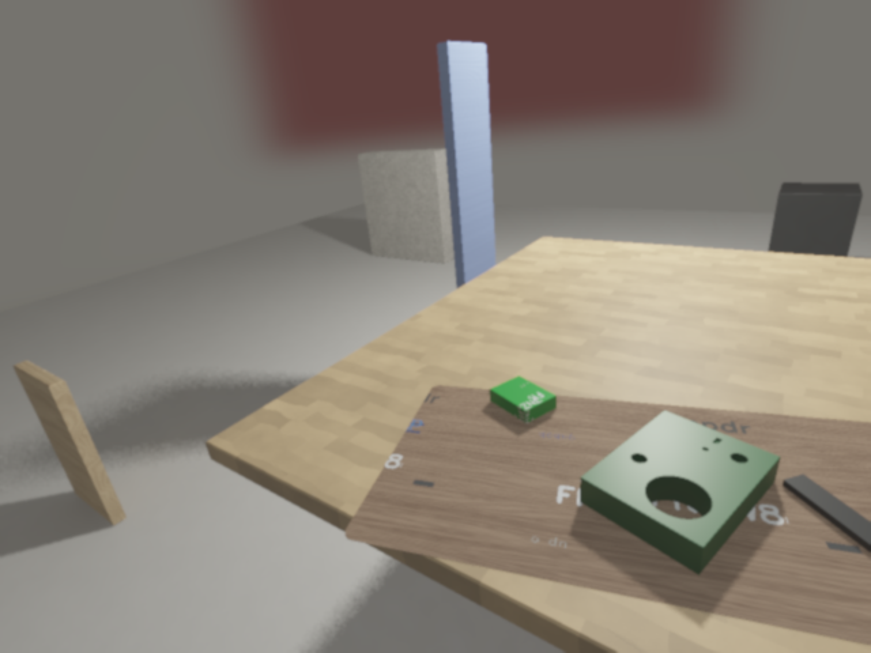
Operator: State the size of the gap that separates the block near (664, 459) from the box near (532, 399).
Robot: Approx. 115 mm
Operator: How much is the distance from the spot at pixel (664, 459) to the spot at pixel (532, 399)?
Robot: Approx. 172 mm
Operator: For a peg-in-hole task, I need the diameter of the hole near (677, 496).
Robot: Approx. 53 mm
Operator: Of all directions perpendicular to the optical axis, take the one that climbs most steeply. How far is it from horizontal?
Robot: Approx. 66°
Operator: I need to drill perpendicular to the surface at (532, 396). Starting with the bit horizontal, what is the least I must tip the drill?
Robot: Approx. 90°
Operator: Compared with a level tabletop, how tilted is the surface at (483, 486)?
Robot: Approx. 0°
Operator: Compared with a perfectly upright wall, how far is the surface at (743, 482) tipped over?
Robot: Approx. 90°
